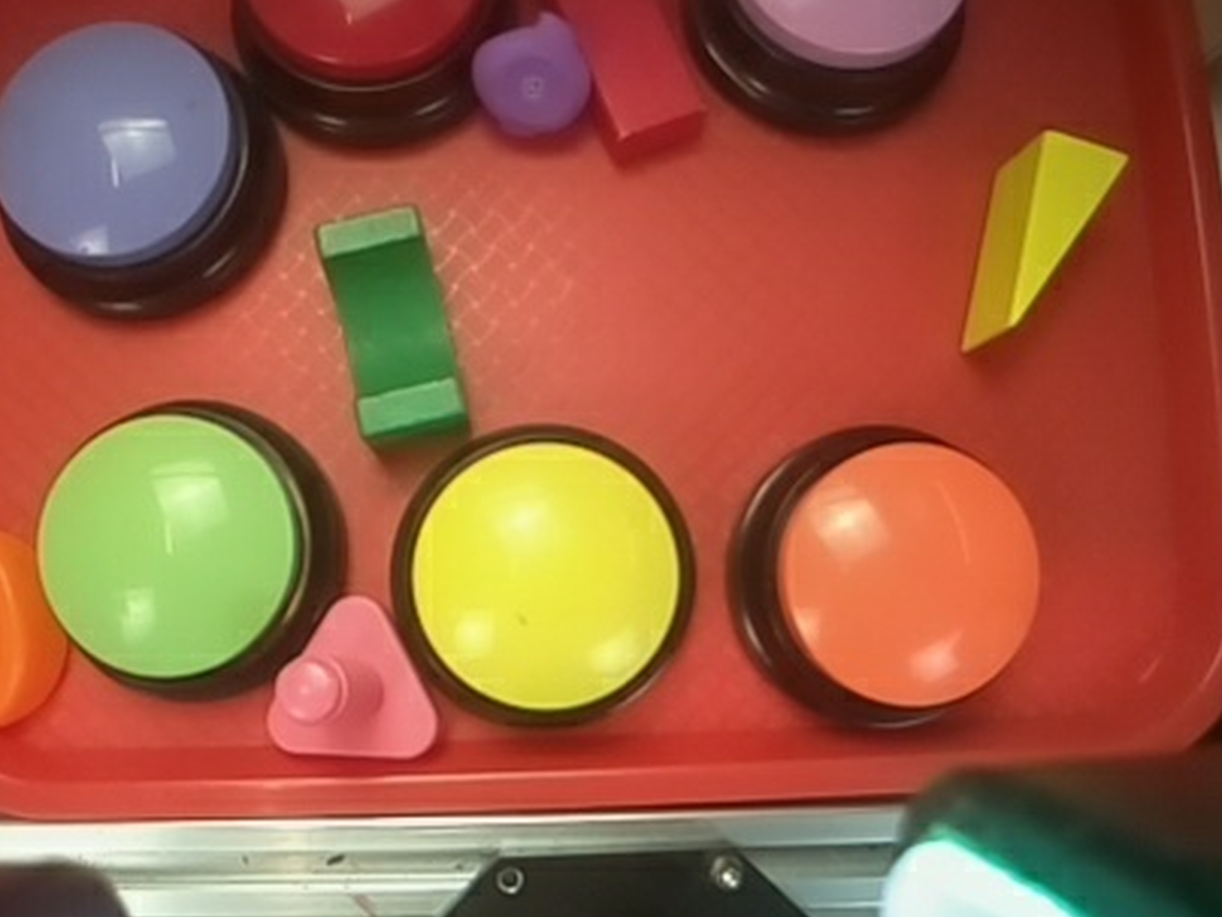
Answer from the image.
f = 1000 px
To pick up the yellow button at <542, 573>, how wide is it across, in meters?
0.082 meters

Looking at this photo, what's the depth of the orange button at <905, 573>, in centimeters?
27.0 centimeters

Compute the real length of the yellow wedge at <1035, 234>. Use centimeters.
5.7 centimeters

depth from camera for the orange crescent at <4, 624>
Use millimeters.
292 millimeters

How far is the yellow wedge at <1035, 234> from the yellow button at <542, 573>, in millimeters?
174 millimeters

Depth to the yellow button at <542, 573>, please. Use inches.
10.7 inches

